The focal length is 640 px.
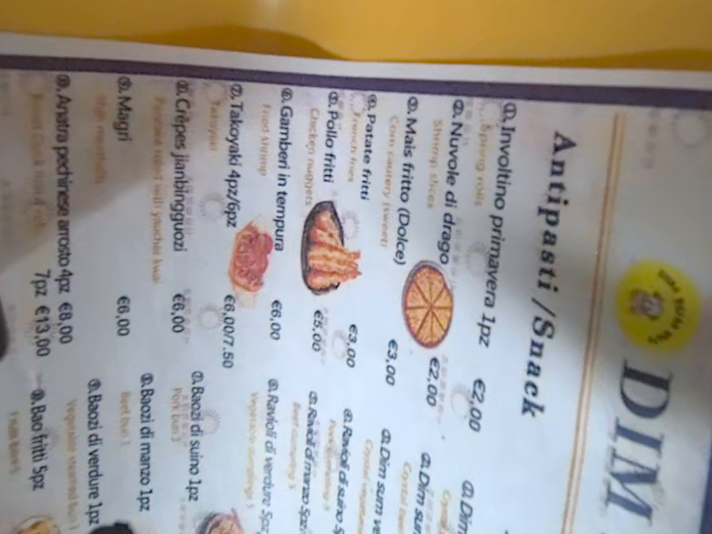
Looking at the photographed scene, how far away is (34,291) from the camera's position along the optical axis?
14.6 cm

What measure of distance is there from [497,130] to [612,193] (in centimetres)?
2.4

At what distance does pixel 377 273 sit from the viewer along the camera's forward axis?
14.1 cm

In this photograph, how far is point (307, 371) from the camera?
15.7 centimetres

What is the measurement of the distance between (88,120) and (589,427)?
114 millimetres

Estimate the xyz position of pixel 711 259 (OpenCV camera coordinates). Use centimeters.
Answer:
(5.3, -0.1, 9.2)

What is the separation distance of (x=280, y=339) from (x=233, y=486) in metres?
0.040

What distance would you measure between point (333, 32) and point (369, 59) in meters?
0.012

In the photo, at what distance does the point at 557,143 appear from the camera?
10.7cm

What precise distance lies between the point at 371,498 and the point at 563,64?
96 mm

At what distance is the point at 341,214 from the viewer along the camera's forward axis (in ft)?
0.474

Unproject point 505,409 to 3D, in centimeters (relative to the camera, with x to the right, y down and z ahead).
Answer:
(2.9, 2.4, 12.2)

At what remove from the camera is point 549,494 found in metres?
0.116

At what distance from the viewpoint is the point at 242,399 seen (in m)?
0.168

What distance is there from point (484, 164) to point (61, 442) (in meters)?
0.113

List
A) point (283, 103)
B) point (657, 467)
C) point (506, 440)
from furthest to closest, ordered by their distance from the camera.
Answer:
1. point (283, 103)
2. point (506, 440)
3. point (657, 467)

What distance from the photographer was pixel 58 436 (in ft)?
0.514

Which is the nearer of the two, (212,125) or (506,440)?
(506,440)

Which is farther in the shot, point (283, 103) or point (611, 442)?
point (283, 103)

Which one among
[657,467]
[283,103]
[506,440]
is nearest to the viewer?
[657,467]

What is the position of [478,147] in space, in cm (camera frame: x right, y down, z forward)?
(2.4, -2.1, 11.8)

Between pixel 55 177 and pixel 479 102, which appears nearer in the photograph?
pixel 479 102

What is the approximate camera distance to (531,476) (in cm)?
11.9
